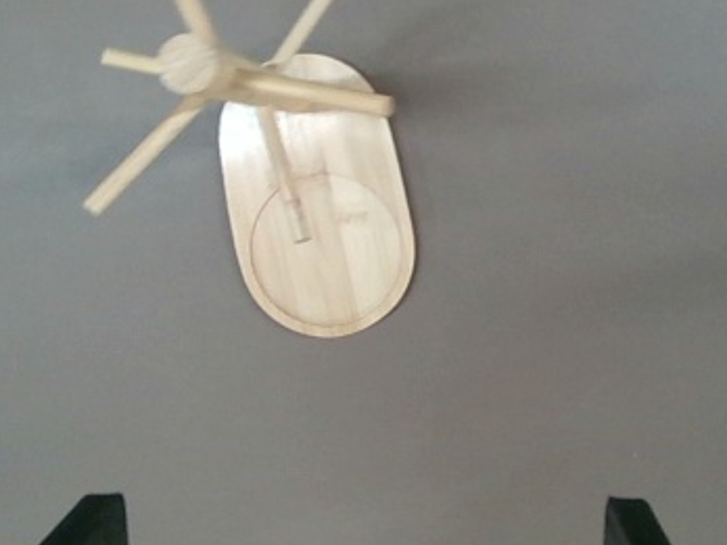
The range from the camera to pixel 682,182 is 24.1 in.
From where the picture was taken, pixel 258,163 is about 24.6 in away.
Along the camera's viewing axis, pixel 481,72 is 24.1 in out.
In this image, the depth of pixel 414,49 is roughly 24.1 in.
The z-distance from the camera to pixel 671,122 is 23.9 in.
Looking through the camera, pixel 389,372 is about 25.8 in away.
